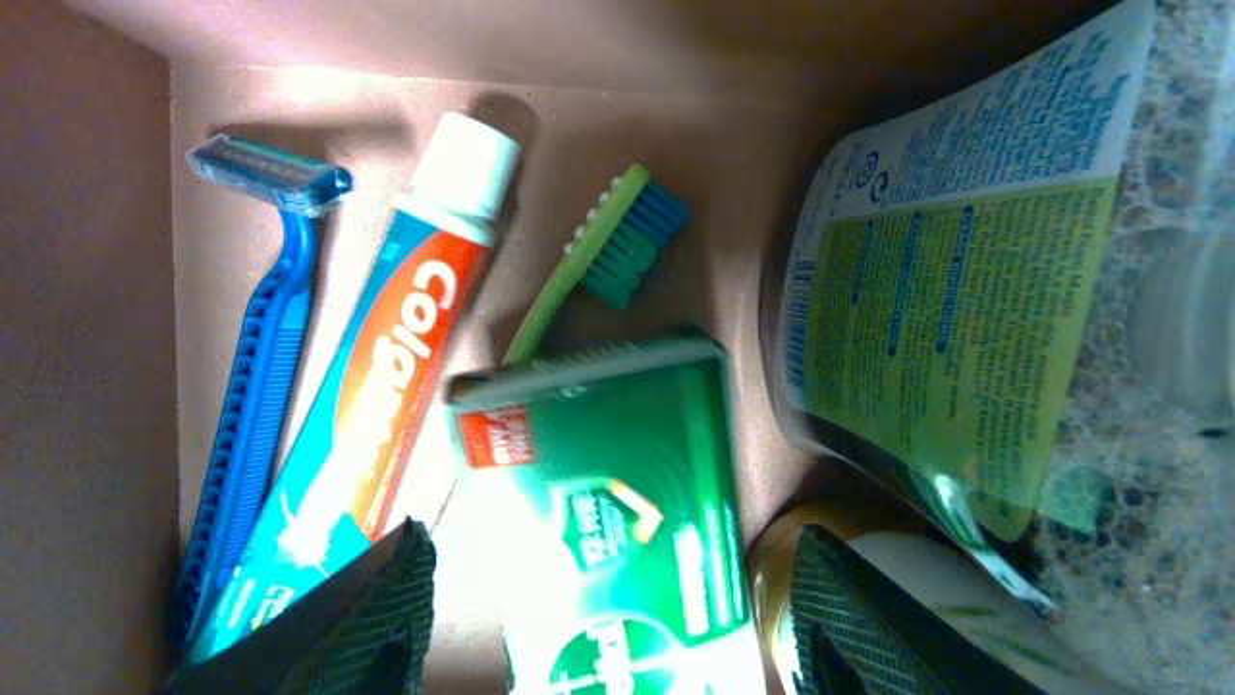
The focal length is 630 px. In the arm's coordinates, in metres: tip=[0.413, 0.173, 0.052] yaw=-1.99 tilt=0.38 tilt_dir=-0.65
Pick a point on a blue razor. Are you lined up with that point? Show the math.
Blue razor: pixel (301, 184)
Spot straight below the gripper: (601, 526)
Offset right in the image ≈ -0.060 m
Offset up in the image ≈ 0.065 m
Image right, in the arm's axes = (cos(yaw), sin(yaw)) = (cos(-1.99), sin(-1.99)) = (-0.407, -0.913)
Image up, in the arm's axes = (-sin(yaw), cos(yaw)) = (0.913, -0.407)
Move = offset right · image right + offset up · image up = -0.060 · (-0.407, -0.913) + 0.065 · (0.913, -0.407) = (0.084, 0.028) m
Goal = tip + move = (0.413, 0.173) + (0.084, 0.028) = (0.497, 0.201) m
Distance to move = √(0.084² + 0.028²) = 0.089 m
Lined up (within 0.02 m)? 0.089 ≥ 0.02, so no
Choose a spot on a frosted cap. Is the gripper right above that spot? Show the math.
Frosted cap: pixel (469, 157)
Spot straight below the gripper: (601, 526)
Offset right in the image ≈ -0.026 m
Offset up in the image ≈ 0.071 m
Image right, in the arm's axes = (cos(yaw), sin(yaw)) = (cos(-1.99), sin(-1.99)) = (-0.407, -0.913)
Image up, in the arm's axes = (-sin(yaw), cos(yaw)) = (0.913, -0.407)
Move = offset right · image right + offset up · image up = -0.026 · (-0.407, -0.913) + 0.071 · (0.913, -0.407) = (0.075, -0.005) m
Goal = tip + move = (0.413, 0.173) + (0.075, -0.005) = (0.488, 0.168) m
Distance to move = √(0.075² + (-0.005)²) = 0.075 m
Lined up (within 0.02 m)? 0.075 ≥ 0.02, so no
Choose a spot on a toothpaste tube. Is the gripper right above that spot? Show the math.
Toothpaste tube: pixel (332, 493)
Spot straight below the gripper: (601, 526)
Offset right in the image ≈ -0.057 m
Offset up in the image ≈ 0.000 m
Image right, in the arm's axes = (cos(yaw), sin(yaw)) = (cos(-1.99), sin(-1.99)) = (-0.407, -0.913)
Image up, in the arm's axes = (-sin(yaw), cos(yaw)) = (0.913, -0.407)
Move = offset right · image right + offset up · image up = -0.057 · (-0.407, -0.913) + 0.000 · (0.913, -0.407) = (0.023, 0.052) m
Goal = tip + move = (0.413, 0.173) + (0.023, 0.052) = (0.436, 0.225) m
Distance to move = √(0.023² + 0.052²) = 0.057 m
Lined up (within 0.02 m)? 0.057 ≥ 0.02, so no
